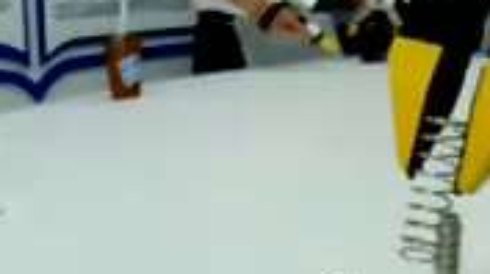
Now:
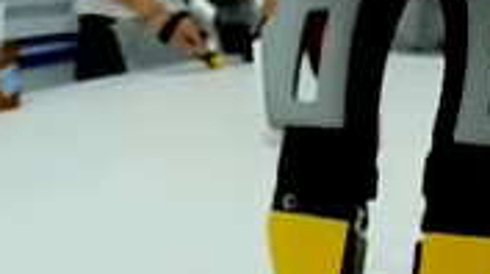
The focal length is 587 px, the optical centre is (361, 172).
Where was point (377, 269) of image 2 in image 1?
out of view
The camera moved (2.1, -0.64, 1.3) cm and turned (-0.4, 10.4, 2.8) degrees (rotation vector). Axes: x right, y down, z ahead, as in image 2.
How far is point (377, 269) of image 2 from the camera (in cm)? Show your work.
In image 1: out of view, so can't triangulate
Depth by eye: about 37.7 cm
